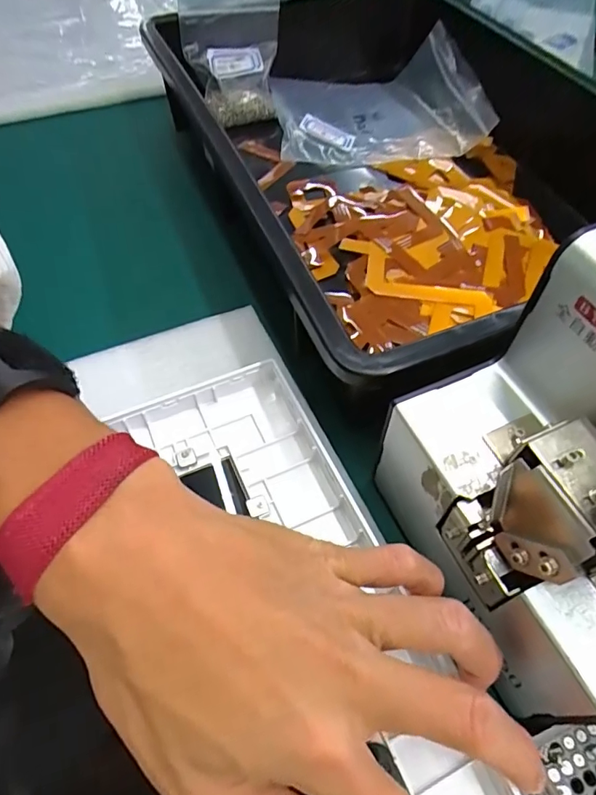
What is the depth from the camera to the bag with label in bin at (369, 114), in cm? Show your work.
Opposite edges: (281, 156), (482, 88)
Actual span parallel to the image plane ≈ 19.8 cm
Span in pixels = √((482 - 281)² + (156 - 88)²) = 212 px
Focal length ≈ 490 px
Depth = focal length × actual span / span in pixels = 490 × 19.8 / 212 = 45.8 cm
